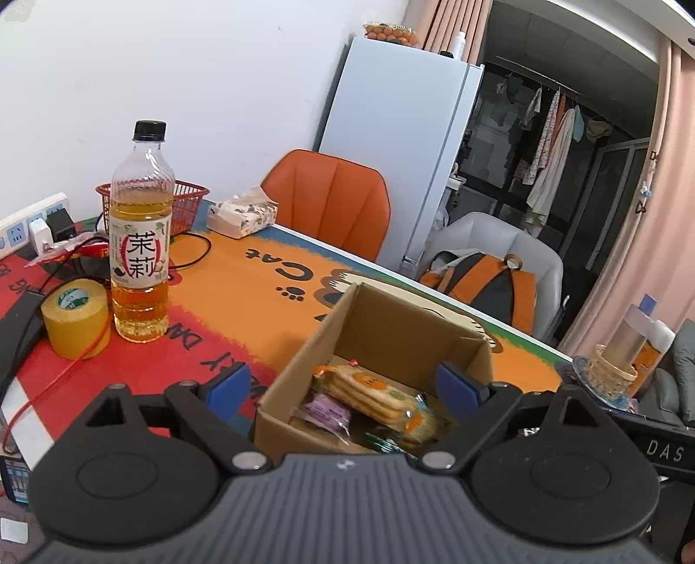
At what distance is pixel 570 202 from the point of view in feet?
8.71

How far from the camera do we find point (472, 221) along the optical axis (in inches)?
40.17

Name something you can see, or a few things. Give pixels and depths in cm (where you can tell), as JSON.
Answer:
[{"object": "tea bottle", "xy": [139, 242], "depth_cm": 24.6}, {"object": "rice-cracker pack", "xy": [373, 390], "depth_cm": 26.8}, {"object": "power strip", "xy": [26, 221]}, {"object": "yellow tape roll", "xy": [73, 316], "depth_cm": 22.6}]

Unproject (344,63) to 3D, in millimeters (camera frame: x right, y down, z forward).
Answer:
(-1, -944, 1110)

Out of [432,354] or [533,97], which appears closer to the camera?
[432,354]

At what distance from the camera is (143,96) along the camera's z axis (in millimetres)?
493

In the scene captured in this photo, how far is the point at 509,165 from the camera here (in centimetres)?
282.7

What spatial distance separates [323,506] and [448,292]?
87.3 centimetres

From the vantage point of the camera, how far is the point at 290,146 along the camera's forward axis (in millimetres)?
1106

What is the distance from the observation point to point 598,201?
2.22 meters

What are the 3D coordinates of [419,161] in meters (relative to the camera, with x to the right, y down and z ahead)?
(0.282, -0.480, 1.126)

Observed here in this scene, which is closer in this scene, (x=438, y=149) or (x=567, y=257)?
(x=438, y=149)

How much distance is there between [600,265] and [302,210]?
2210 mm

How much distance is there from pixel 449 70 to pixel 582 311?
141.8 cm

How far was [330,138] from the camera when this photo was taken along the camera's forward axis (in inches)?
47.04

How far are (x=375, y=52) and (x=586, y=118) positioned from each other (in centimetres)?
232.8

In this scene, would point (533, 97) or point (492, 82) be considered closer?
point (533, 97)

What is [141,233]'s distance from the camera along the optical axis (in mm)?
243
